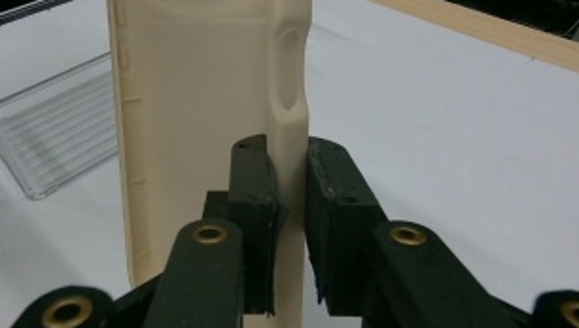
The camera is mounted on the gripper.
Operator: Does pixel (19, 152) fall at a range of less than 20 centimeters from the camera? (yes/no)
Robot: no
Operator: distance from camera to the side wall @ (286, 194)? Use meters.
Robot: Estimated at 0.092 meters.
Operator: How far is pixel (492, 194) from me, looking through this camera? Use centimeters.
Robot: Its depth is about 25.8 centimeters.
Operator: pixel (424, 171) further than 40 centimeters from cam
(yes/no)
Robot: no
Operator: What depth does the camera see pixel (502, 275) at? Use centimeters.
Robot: About 22.1 centimeters from the camera.
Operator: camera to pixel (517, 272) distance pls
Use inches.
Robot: Approximately 8.8 inches.
